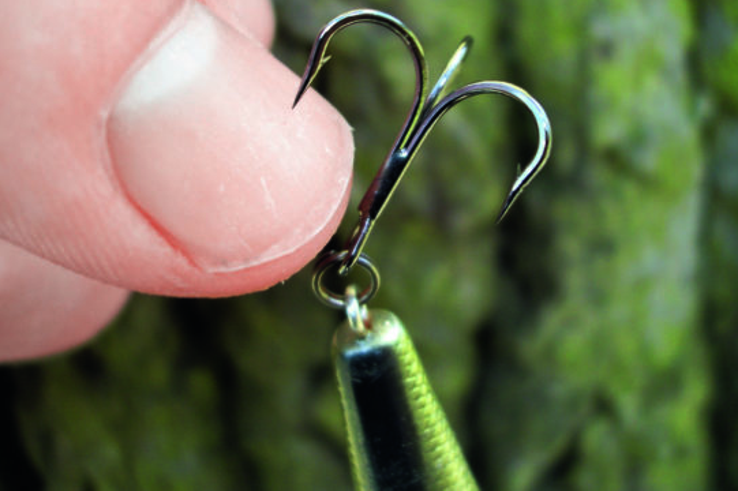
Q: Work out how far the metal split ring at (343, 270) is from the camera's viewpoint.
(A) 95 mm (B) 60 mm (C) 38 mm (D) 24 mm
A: (A) 95 mm
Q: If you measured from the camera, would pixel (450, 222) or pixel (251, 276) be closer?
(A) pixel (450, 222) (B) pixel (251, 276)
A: (B) pixel (251, 276)
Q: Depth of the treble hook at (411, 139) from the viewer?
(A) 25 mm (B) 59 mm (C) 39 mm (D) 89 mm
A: (D) 89 mm
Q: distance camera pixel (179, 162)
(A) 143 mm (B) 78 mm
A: (B) 78 mm
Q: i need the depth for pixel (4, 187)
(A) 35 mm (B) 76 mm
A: (B) 76 mm
